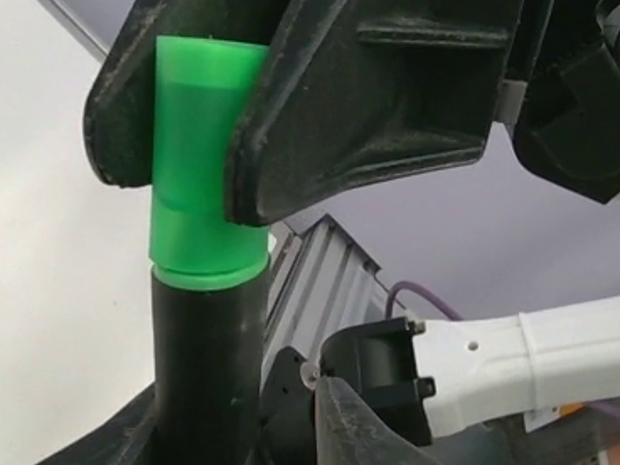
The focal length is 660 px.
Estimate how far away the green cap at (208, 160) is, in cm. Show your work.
Real size ≈ 3.4 cm
Opposite edges: (208, 39), (208, 290)
Apparent size = 290 − 39 = 251 px
Depth = focal length × real size ÷ apparent size = 660 × 3.4 ÷ 251 = 8.9 cm
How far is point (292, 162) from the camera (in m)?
0.094
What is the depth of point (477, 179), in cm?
66.5
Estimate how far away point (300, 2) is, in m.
0.094
